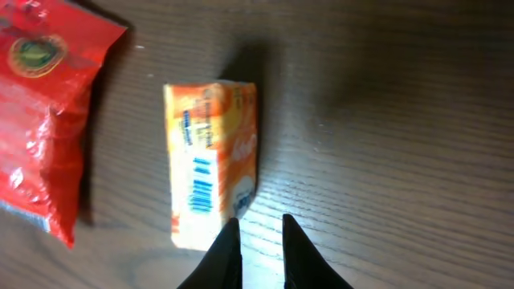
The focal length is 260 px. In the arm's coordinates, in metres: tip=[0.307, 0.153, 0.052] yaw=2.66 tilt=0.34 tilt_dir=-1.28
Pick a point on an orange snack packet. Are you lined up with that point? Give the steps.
Orange snack packet: at (211, 109)
Spot straight below the gripper: (280, 182)
Error right in the picture ≈ -0.020 m
Error up in the picture ≈ 0.046 m
Picture right, in the arm's axes = (cos(yaw), sin(yaw)) = (cos(2.66), sin(2.66)) = (-0.886, 0.463)
Picture up, in the arm's axes = (-sin(yaw), cos(yaw)) = (-0.463, -0.886)
Move = error right × picture right + error up × picture up = -0.020 × (-0.886, 0.463) + 0.046 × (-0.463, -0.886) = (-0.004, -0.050) m
Goal = tip + move = (0.307, 0.153) + (-0.004, -0.050) = (0.303, 0.103) m
Distance to move = √((-0.004)² + (-0.050)²) = 0.050 m
Lined up (within 0.02 m)? 0.050 ≥ 0.02, so no
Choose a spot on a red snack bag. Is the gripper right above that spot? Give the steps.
Red snack bag: at (58, 38)
Spot straight below the gripper: (280, 182)
Error right in the picture ≈ -0.127 m
Error up in the picture ≈ 0.083 m
Picture right, in the arm's axes = (cos(yaw), sin(yaw)) = (cos(2.66), sin(2.66)) = (-0.886, 0.463)
Picture up, in the arm's axes = (-sin(yaw), cos(yaw)) = (-0.463, -0.886)
Move = error right × picture right + error up × picture up = -0.127 × (-0.886, 0.463) + 0.083 × (-0.463, -0.886) = (0.074, -0.132) m
Goal = tip + move = (0.307, 0.153) + (0.074, -0.132) = (0.381, 0.021) m
Distance to move = √(0.074² + (-0.132)²) = 0.151 m
Lined up (within 0.02 m)? 0.151 ≥ 0.02, so no
